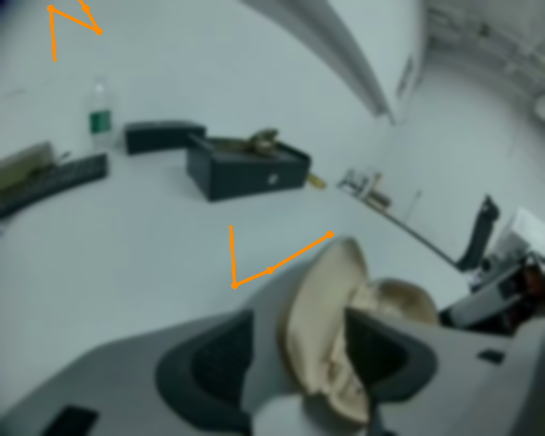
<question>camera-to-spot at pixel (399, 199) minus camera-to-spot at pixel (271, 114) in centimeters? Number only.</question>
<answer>126.3</answer>
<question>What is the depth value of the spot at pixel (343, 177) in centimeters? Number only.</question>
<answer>188.8</answer>
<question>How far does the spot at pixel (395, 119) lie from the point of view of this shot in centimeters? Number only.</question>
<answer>162.6</answer>
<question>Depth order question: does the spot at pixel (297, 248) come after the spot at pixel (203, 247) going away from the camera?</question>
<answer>yes</answer>
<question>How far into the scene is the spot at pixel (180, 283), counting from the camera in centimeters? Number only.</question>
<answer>14.4</answer>
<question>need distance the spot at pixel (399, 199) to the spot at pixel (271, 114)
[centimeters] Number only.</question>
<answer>232.9</answer>
